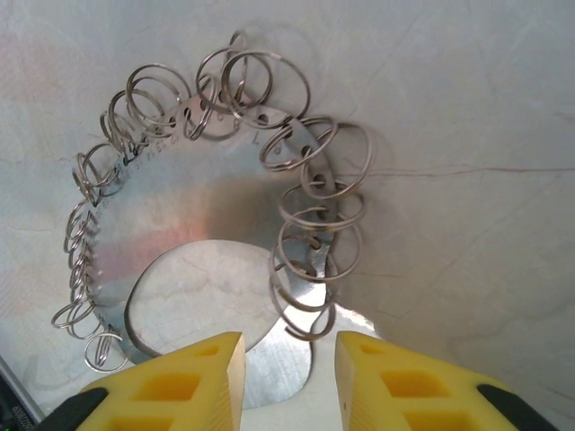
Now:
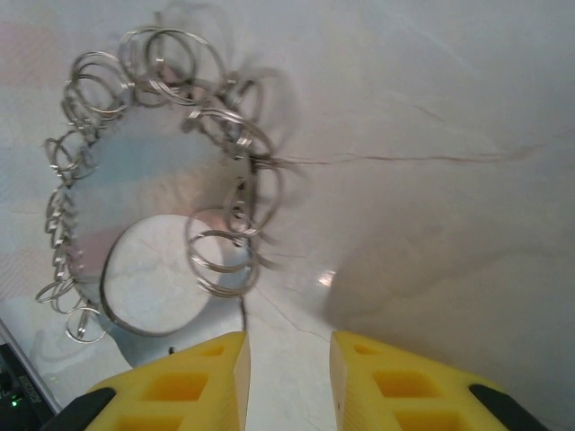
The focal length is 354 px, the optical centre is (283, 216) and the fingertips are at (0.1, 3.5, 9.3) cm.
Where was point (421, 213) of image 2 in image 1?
[557, 228]
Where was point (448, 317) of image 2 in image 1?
out of view
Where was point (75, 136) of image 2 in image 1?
[101, 151]
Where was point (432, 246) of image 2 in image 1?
[570, 264]
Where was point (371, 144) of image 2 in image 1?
[494, 154]
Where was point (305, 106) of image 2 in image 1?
[410, 115]
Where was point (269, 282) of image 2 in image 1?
[353, 304]
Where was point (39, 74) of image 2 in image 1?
[63, 84]
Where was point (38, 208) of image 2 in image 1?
[51, 225]
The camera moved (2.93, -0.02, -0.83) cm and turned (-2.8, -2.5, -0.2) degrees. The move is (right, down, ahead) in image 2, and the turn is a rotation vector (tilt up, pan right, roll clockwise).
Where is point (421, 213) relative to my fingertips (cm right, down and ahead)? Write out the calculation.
In image 1: (557, 228)
Lens distortion: small
Corrected for the turn = (557, 228) rotated by (2.8, 2.5, 0.2) degrees = (582, 212)
Disparity in x = 582 - 421 = 161 px
Pixels from centre = 582 - 283 = 299 px
Depth = (focal length * move right - pixels from centre * move ahead) / disparity = (354 * 2.93 - 299 * (-0.83)) / 161 = (1037.22 - (-248.17)) / 161 = 1285.39 / 161 = 8.0 cm
Right of the camera = (x - centre x) * depth / focal length = (421 - 283) * 8.0 / 354 = 3.1 cm
Down from the camera = (y - centre y) * depth / focal length = (213 - 216) * 8.0 / 354 = -0.1 cm
From the fingertips = (right, down, depth) - fingertips = (3.1, -0.1, 8.0) - (0.1, 3.5, 9.3) = (3.0, -3.6, -1.3) cm
If I closed now, would that point be between the fingertips? no
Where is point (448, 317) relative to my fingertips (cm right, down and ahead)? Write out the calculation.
In image 1: out of view, so can't triangulate
Depth by eye ~ 7.8 cm
Right of the camera = (x - centre x) * depth / focal length = (448 - 283) * 7.8 / 354 = 3.6 cm
Down from the camera = (y - centre y) * depth / focal length = (317 - 216) * 7.8 / 354 = 2.2 cm
From the fingertips = (right, down, depth) - fingertips = (3.6, 2.2, 7.8) - (0.1, 3.5, 9.3) = (3.5, -1.3, -1.5) cm
If I closed now, would that point be between the fingertips? maybe
